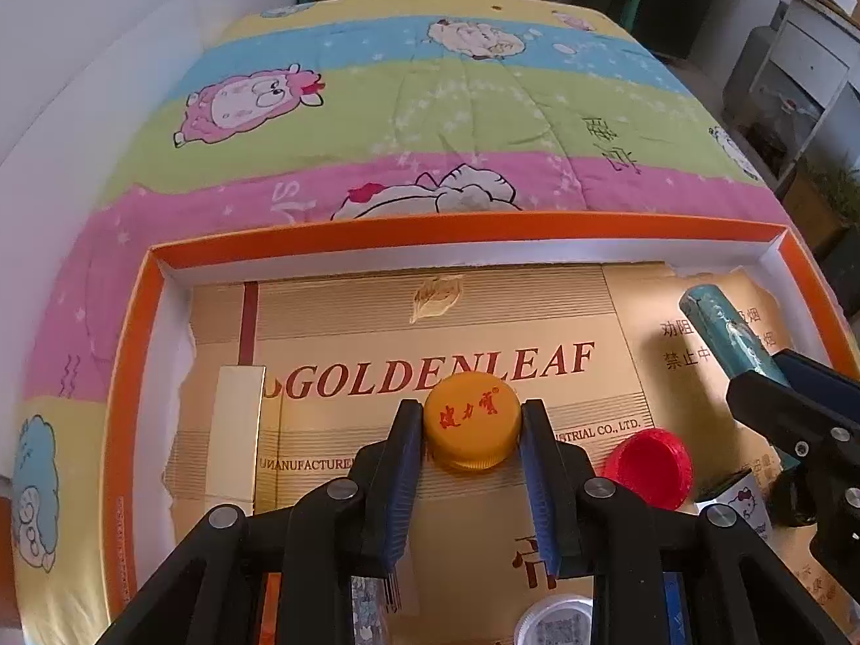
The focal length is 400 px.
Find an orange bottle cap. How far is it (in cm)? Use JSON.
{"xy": [473, 426], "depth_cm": 11.4}
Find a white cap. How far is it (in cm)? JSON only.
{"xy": [556, 641], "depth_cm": 9.2}
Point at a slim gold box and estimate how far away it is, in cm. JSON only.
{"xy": [237, 435], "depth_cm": 10.2}
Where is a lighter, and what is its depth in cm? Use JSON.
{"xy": [724, 328], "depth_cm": 13.2}
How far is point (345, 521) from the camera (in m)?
0.071
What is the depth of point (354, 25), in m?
0.312
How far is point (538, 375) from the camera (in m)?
0.143
